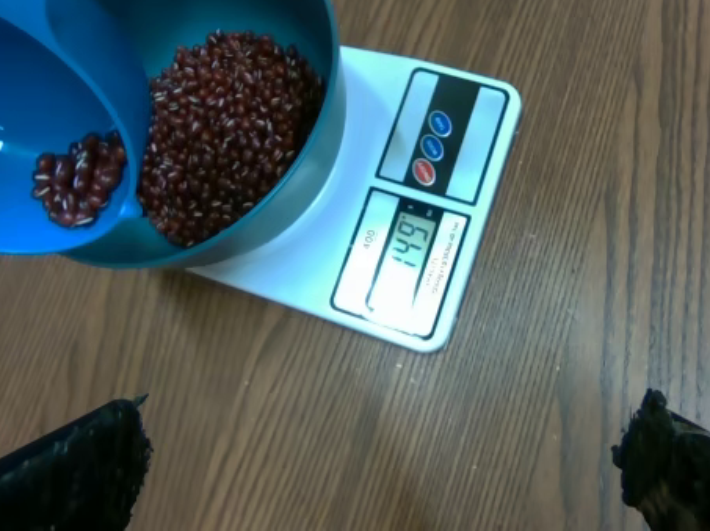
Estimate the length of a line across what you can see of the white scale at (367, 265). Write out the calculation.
Actual size ≈ 15.0 cm
Opposite edges: (317, 314), (402, 59)
Size in the image = √((402 - 317)² + (314 - 59)²) = 269 px
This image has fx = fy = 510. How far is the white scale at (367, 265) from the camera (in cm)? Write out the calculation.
Depth = focal length · actual size / size in the image = 510 · 15.0 / 269 = 28.4 cm
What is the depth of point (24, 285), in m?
0.335
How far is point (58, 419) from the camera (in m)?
0.305
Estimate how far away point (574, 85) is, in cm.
28.6
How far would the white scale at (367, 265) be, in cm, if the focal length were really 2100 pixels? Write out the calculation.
Depth = focal length · actual size / size in the image = 2100 · 15.0 / 269 = 117.1 cm
